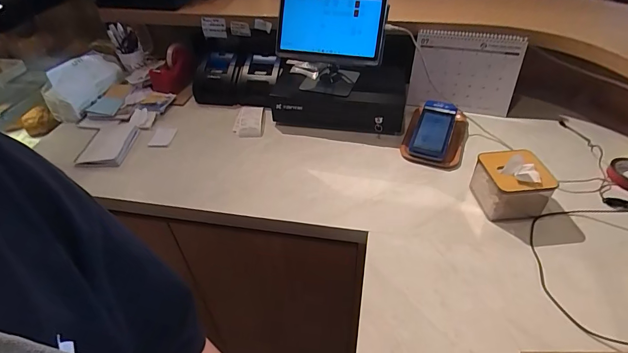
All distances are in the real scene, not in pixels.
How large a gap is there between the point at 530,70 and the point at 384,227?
1.971 feet

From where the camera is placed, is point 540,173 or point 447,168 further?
point 447,168

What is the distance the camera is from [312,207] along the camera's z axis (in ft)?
2.406

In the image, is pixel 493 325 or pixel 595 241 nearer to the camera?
pixel 493 325

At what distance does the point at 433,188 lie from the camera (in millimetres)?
772

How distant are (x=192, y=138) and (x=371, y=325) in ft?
2.135

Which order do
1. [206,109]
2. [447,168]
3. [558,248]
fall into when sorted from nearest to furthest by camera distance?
1. [558,248]
2. [447,168]
3. [206,109]

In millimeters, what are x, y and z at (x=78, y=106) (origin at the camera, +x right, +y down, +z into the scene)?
(-632, -188, 969)

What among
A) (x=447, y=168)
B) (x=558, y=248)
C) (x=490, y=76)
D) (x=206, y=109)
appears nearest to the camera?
(x=558, y=248)

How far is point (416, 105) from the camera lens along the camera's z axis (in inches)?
39.85

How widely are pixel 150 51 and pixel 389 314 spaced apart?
1.238 metres

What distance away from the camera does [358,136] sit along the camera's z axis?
0.919m

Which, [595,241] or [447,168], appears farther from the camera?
[447,168]

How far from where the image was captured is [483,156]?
71.0 cm

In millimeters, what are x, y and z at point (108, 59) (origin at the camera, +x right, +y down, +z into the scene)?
(-628, -358, 1103)

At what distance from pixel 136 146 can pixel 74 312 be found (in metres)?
0.777

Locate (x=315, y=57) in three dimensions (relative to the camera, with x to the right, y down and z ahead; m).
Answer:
(0.004, -0.282, 0.855)

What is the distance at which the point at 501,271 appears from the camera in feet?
2.005

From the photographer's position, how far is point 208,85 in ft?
3.451

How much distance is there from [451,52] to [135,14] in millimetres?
910

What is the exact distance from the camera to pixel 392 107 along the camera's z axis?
0.860 meters

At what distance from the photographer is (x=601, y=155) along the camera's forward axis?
0.803m

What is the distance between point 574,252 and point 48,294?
0.767m
